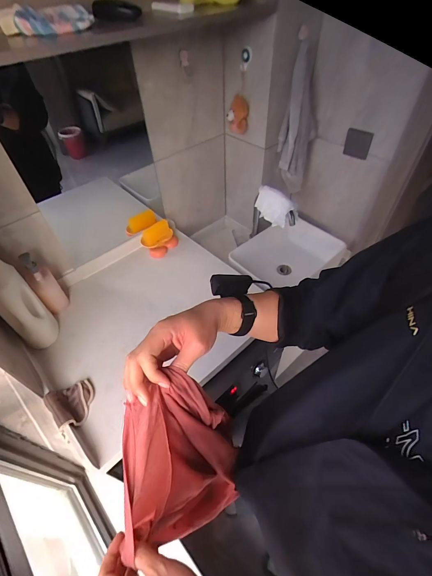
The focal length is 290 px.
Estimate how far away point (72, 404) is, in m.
0.715
